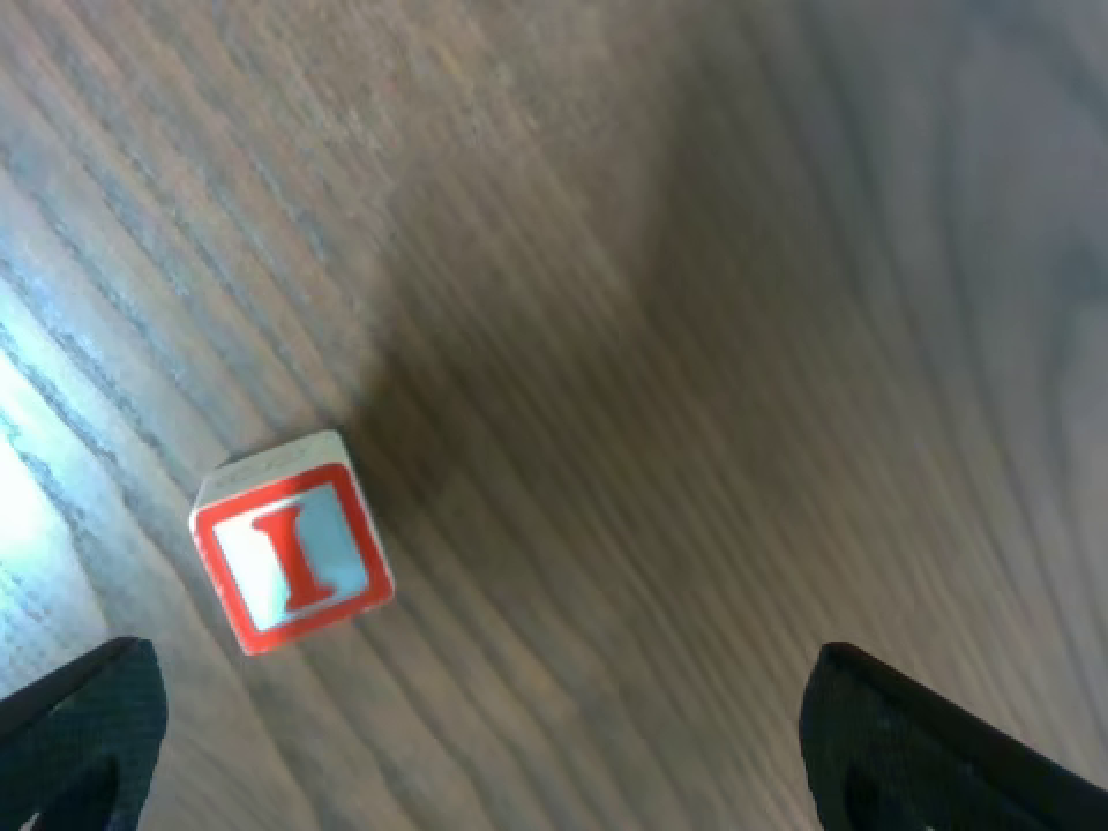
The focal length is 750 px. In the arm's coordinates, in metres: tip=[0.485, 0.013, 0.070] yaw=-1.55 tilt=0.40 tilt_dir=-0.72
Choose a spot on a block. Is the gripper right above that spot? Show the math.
Block: at (289, 545)
Going straight down, the gripper lands at: (377, 509)
Error right in the image ≈ -0.021 m
Error up in the image ≈ 0.003 m
Image right, in the arm's axes = (cos(yaw), sin(yaw)) = (cos(-1.55), sin(-1.55)) = (0.021, -1.000)
Image up, in the arm's axes = (-sin(yaw), cos(yaw)) = (1.000, 0.021)
Move = error right × image right + error up × image up = -0.021 × (0.021, -1.000) + 0.003 × (1.000, 0.021) = (0.003, 0.021) m
New position = tip + move = (0.485, 0.013) + (0.003, 0.021) = (0.488, 0.034) m
Distance to move = √(0.003² + 0.021²) = 0.021 m
Lined up (within 0.02 m)? 0.021 ≥ 0.02, so no
